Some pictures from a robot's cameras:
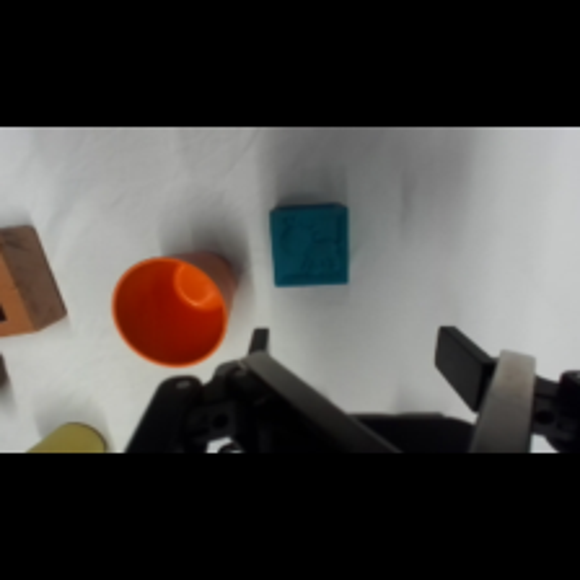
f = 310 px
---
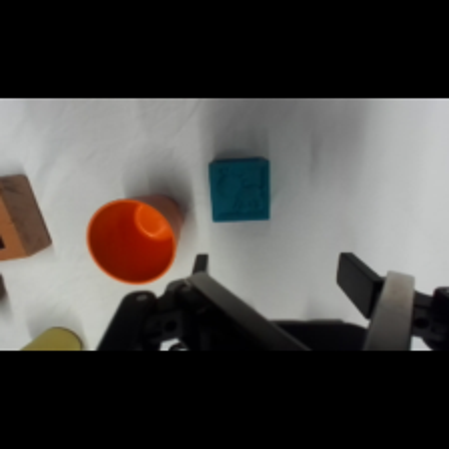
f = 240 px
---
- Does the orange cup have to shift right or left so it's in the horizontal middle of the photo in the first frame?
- right
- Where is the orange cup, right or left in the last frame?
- left
